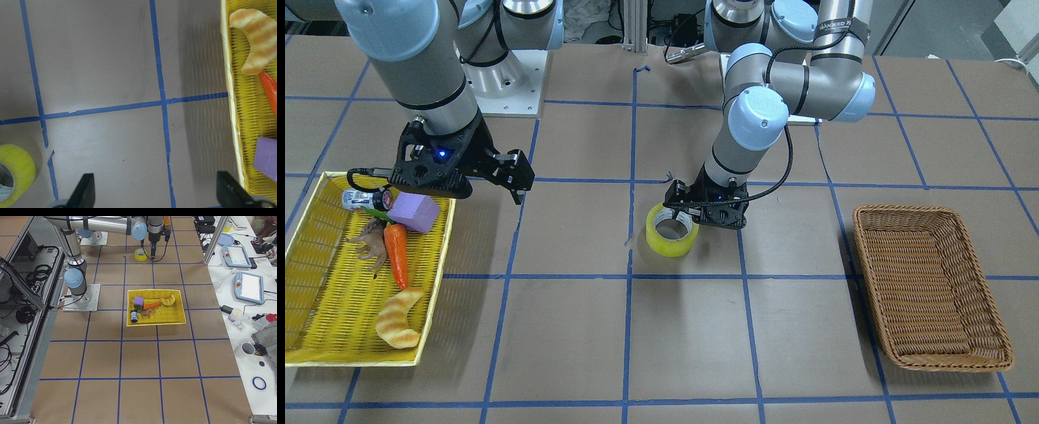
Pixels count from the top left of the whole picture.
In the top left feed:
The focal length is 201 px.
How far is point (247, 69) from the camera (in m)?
0.355
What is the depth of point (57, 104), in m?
0.394
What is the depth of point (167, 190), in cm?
41.3
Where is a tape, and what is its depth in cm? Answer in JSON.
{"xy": [15, 173], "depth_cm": 36.1}
